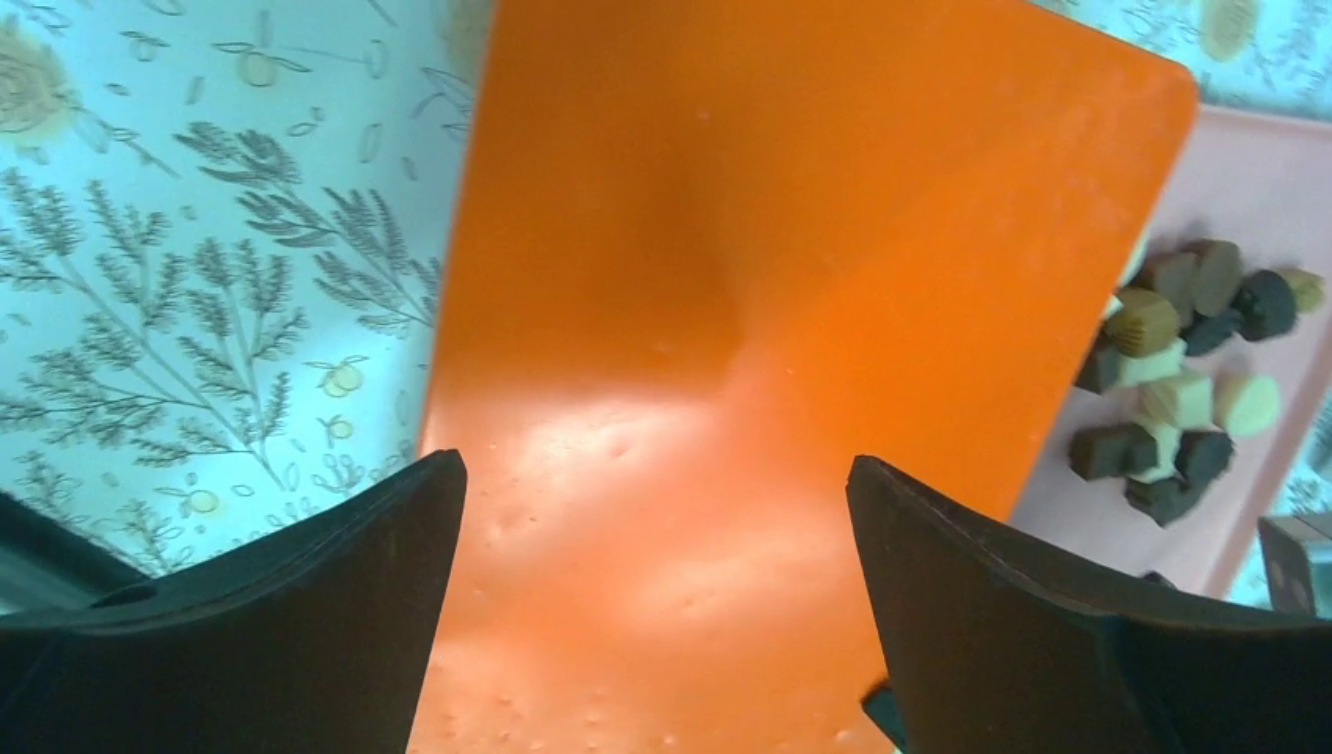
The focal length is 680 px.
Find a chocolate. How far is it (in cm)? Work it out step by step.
Location: (1265, 299)
Edge pixels: (1255, 273), (1273, 336)
Size in pixels = sqrt((1273 - 1255)^2 + (336 - 273)^2) = 66 px
Real size: about 3.2 cm
Depth = focal length * real size / size in pixels = 680 * 3.2 / 66 = 33.0 cm
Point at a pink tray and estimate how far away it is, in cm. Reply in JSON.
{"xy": [1246, 195], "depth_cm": 31.1}
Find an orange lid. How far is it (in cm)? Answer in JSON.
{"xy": [806, 197], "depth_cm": 18.2}
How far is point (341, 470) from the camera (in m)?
0.249
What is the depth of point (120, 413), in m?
0.222
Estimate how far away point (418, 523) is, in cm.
11.9
